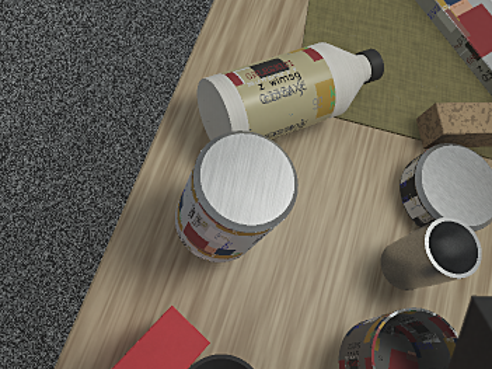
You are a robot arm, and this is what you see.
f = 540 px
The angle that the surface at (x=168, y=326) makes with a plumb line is 90 degrees.
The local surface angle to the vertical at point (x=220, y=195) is 90 degrees.
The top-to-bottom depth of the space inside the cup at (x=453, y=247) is 6.8 cm.
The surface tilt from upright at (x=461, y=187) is 90 degrees.
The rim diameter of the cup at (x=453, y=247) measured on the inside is 4.2 cm.
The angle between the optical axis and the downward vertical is 24 degrees.
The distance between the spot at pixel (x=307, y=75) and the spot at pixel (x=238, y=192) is 14.6 cm.
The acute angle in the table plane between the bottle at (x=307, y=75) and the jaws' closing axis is 26 degrees.
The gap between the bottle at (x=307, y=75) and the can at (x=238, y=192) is 1.3 cm.
